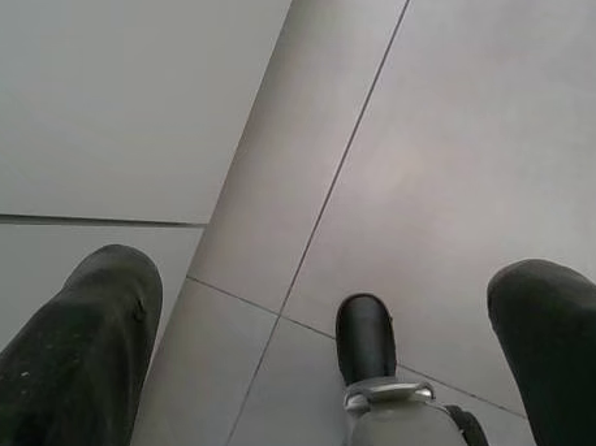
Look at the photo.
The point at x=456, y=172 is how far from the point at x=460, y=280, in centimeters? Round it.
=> Around 13 centimeters, point to point.
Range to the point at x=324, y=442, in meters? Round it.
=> Around 0.65 meters.
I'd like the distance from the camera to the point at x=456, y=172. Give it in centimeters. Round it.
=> Maybe 65 centimeters.
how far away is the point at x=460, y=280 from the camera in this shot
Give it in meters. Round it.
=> 0.65 meters or so.
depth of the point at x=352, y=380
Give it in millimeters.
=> About 617 millimeters.
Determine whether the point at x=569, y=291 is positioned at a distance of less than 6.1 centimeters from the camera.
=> No
